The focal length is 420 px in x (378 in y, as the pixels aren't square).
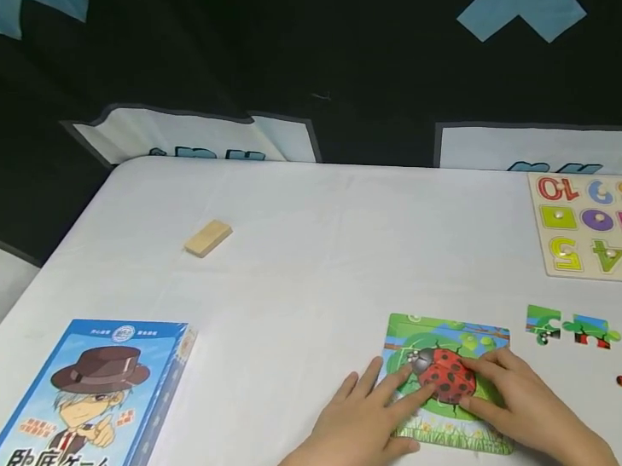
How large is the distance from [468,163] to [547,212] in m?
0.157

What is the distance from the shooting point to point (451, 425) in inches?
16.48

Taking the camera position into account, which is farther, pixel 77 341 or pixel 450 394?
pixel 77 341

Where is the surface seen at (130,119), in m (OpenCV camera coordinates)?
(-0.273, -0.200, 0.711)

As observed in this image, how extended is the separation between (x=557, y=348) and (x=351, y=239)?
1.010 ft

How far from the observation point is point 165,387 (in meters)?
0.473

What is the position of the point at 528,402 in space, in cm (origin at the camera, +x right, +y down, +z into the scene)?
(19.8, 17.5, 35.6)

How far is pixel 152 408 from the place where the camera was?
457 mm

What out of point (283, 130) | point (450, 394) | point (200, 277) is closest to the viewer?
point (450, 394)

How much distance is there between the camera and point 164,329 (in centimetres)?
51.1

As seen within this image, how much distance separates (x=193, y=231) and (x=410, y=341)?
34.6 cm

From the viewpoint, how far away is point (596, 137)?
553 millimetres

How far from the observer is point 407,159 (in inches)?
26.11

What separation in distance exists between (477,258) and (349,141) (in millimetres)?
285

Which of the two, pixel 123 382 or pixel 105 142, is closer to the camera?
pixel 123 382

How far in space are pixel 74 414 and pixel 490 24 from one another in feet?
2.079

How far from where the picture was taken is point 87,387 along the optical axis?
0.479m

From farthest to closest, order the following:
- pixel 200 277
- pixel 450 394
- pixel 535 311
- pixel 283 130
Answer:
pixel 283 130, pixel 200 277, pixel 535 311, pixel 450 394

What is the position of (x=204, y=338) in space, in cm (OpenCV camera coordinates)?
(-11.9, 13.7, 52.8)

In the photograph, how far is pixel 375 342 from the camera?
0.492 meters

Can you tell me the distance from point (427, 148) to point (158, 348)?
47.0 centimetres

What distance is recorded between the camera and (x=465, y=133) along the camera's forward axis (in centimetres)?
59.9

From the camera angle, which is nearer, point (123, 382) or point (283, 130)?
point (123, 382)
